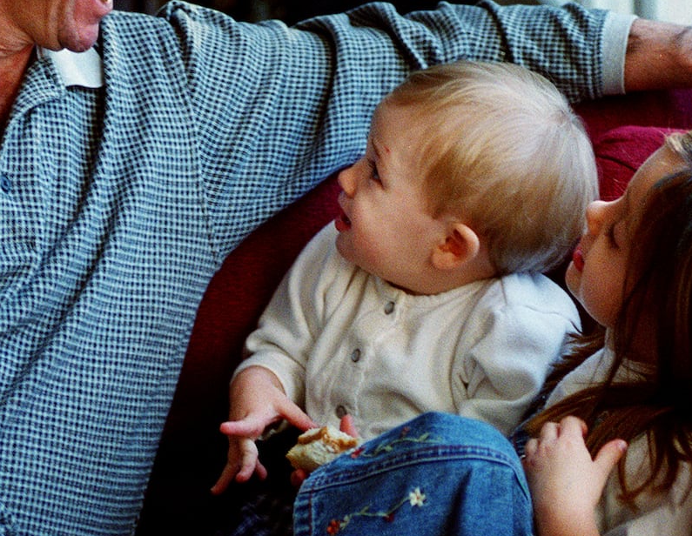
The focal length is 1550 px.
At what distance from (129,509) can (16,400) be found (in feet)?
0.58

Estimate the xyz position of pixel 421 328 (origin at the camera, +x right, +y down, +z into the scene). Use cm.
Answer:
(7, 6, 154)

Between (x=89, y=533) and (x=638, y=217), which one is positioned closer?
(x=638, y=217)

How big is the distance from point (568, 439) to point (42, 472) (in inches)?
20.5

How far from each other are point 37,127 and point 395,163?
35 centimetres

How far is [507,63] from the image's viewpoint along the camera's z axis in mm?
1608

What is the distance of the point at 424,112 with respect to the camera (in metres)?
1.48

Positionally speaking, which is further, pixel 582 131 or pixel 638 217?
pixel 582 131

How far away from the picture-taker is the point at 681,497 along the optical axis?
123 cm

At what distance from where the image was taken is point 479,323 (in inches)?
59.0

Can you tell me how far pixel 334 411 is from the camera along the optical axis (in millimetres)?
1554

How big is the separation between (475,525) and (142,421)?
50 centimetres

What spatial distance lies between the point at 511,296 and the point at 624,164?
0.60 ft

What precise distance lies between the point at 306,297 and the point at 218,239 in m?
0.11

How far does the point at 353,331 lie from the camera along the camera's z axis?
156 cm

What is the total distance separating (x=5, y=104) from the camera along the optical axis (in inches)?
60.2

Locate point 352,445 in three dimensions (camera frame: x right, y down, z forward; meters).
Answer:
(0.01, 0.16, 1.42)

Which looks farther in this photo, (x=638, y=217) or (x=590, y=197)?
(x=590, y=197)

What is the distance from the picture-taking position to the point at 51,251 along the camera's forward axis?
4.95 feet

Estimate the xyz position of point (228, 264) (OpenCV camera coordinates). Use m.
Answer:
(-0.13, 0.00, 1.69)

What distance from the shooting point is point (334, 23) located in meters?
1.70
